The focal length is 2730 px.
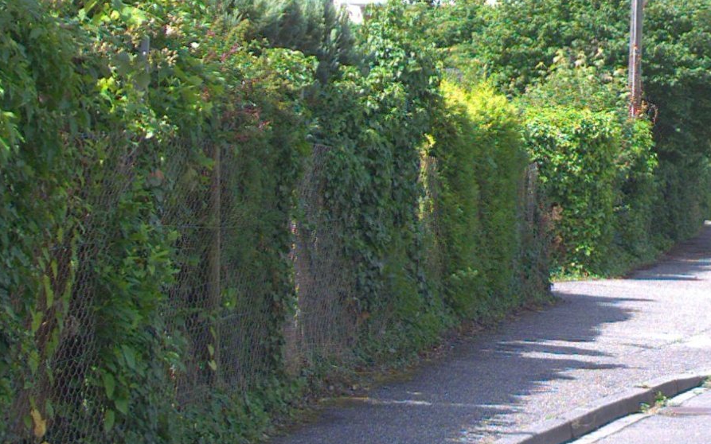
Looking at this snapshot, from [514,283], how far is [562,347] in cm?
289

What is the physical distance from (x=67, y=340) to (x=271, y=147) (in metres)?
3.10

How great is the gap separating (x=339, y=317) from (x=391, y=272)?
1.35 metres

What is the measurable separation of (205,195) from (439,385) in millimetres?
5622

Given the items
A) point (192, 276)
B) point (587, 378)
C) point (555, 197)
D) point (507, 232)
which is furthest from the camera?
point (555, 197)

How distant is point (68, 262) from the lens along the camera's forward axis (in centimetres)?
1097

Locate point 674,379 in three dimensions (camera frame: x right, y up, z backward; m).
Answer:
(2.38, -1.17, -20.23)

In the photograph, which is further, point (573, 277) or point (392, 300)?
point (573, 277)

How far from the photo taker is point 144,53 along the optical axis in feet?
36.5

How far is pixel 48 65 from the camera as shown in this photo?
9784 mm

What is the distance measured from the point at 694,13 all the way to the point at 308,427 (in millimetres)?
33070

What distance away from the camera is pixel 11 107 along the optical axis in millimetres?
8645

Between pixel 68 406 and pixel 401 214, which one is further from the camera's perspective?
pixel 401 214

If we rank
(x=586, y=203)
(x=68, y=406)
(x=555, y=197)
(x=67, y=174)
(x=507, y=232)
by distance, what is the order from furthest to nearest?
(x=586, y=203), (x=555, y=197), (x=507, y=232), (x=68, y=406), (x=67, y=174)

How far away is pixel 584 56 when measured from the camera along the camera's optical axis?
40087mm

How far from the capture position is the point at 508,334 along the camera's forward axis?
80.1 feet

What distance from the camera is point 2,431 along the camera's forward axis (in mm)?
9815

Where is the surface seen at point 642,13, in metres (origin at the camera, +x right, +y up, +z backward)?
(5.06, 3.63, -47.84)

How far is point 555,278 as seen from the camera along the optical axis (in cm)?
2985

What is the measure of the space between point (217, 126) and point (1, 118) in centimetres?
433

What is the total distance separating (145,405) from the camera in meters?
12.1

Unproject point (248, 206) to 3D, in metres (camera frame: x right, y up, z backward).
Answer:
(-0.56, 0.08, -14.20)

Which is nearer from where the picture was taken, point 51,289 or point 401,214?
point 51,289
